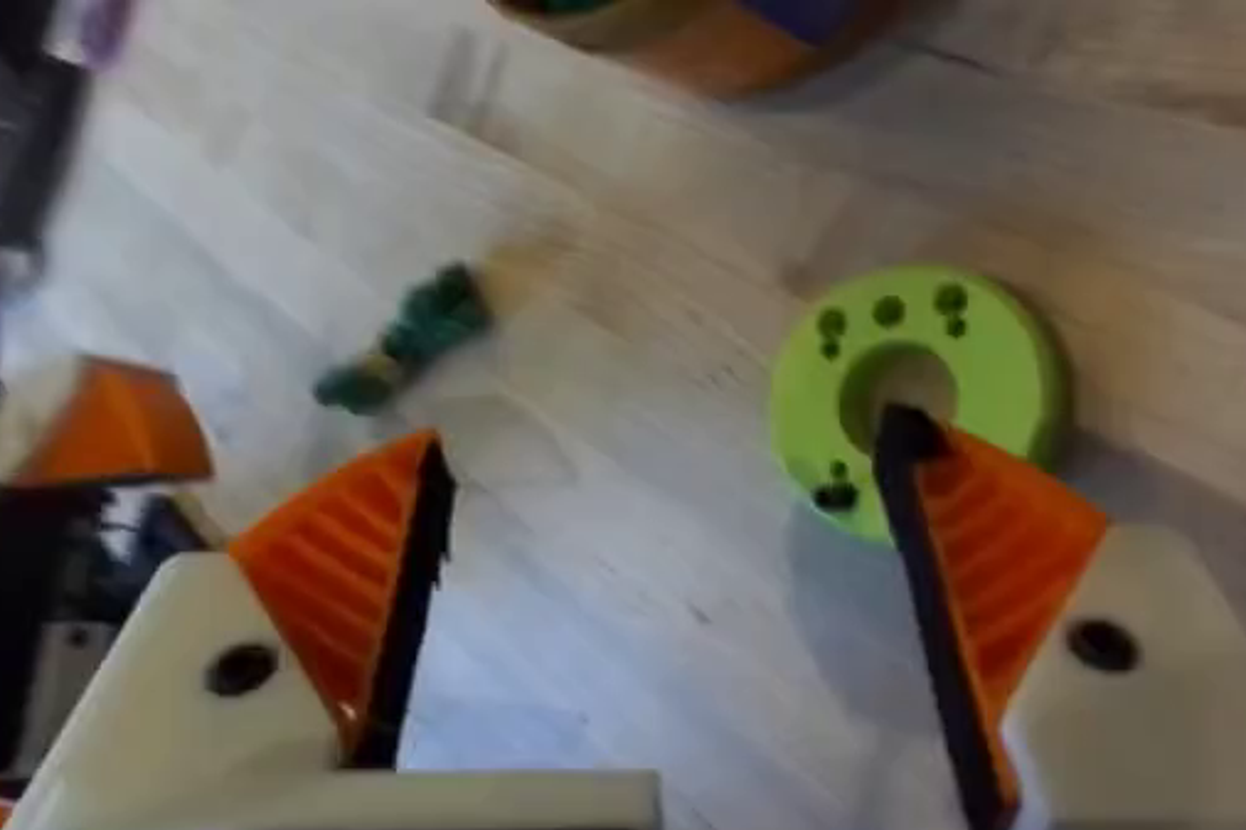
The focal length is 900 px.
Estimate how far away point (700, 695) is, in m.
0.336
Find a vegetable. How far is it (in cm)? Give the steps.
Position in the image: (409, 338)
Edge pixels: (322, 403), (479, 288)
Apparent size = sqrt((479 - 322)^2 + (403 - 288)^2) = 195 px
Real size: about 9.9 cm
Depth = focal length * real size / apparent size = 900 * 9.9 / 195 = 45.7 cm
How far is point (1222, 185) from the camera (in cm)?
26.0
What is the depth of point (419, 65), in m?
0.492
